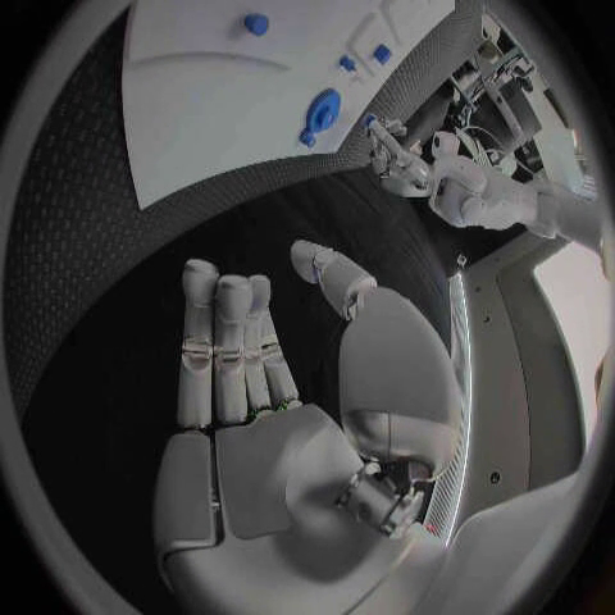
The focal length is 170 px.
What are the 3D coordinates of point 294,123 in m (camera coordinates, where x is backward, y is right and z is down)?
(-0.186, -0.012, -0.201)

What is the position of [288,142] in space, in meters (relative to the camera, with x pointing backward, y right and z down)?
(-0.215, -0.021, -0.197)

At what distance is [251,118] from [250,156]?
0.168 feet

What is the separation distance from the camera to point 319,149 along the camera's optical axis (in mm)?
292

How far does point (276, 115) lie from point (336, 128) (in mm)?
171

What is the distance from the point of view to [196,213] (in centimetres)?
19.0

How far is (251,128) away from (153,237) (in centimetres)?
15.3

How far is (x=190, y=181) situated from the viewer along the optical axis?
142mm

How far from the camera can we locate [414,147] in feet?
4.33

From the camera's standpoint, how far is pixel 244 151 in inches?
6.71

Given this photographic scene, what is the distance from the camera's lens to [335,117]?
0.20 metres

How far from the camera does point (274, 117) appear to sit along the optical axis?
156 millimetres

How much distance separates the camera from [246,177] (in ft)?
0.71

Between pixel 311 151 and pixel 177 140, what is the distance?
25.5 centimetres

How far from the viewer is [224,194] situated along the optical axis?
8.16 inches

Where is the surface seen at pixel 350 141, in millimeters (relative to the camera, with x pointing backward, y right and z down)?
(-355, 121, -338)
